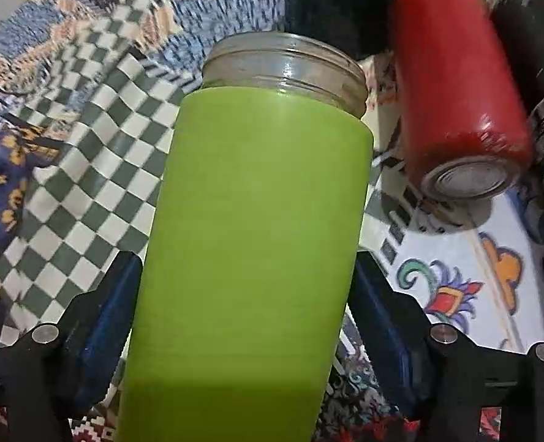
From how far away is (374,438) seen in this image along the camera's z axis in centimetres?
14.1

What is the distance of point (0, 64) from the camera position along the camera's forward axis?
330 millimetres

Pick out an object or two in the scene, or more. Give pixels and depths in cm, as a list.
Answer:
- red bottle (454, 91): 13.3 cm

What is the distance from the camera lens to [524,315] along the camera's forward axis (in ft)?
0.49

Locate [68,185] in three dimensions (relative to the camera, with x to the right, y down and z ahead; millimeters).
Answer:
(-111, -17, 185)

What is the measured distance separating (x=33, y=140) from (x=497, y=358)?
0.860ft

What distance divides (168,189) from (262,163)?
2.8 cm

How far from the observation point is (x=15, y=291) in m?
0.18

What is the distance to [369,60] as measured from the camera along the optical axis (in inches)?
8.25

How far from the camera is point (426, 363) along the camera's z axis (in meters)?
0.07

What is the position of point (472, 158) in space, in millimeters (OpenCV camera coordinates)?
(77, -21, 130)

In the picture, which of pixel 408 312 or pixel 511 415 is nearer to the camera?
pixel 511 415

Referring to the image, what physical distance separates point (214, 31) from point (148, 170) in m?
0.11

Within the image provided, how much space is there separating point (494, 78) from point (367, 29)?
0.09 meters

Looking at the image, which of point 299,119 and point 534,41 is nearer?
point 299,119

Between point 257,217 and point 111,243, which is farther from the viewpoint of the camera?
point 111,243

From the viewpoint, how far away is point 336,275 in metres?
0.10

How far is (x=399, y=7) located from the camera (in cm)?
16.7
